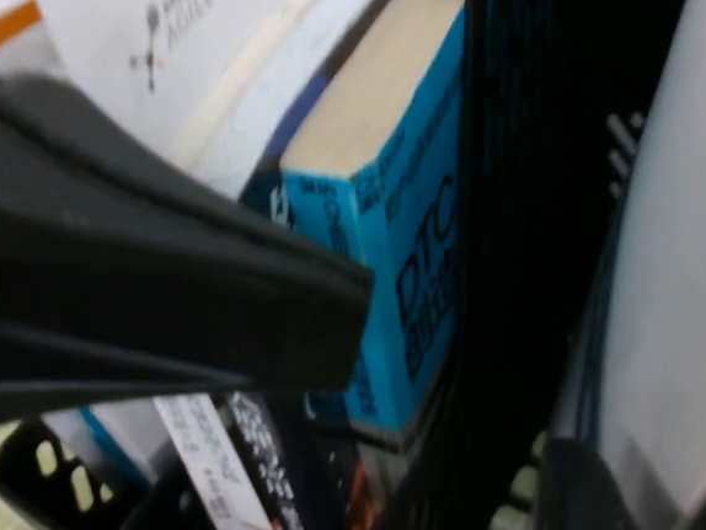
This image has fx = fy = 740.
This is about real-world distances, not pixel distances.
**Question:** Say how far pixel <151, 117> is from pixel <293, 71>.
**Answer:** 4.0 cm

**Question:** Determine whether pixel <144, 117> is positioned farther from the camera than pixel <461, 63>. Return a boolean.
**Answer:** False

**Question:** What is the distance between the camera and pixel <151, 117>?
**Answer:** 19.2 cm

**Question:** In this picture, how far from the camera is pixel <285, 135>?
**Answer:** 19.1 cm

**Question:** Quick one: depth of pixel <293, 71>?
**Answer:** 20.3 cm

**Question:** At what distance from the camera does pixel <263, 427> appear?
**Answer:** 21.5 cm

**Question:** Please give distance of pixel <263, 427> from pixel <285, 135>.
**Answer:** 8.4 cm

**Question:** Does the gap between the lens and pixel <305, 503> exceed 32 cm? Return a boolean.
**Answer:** False

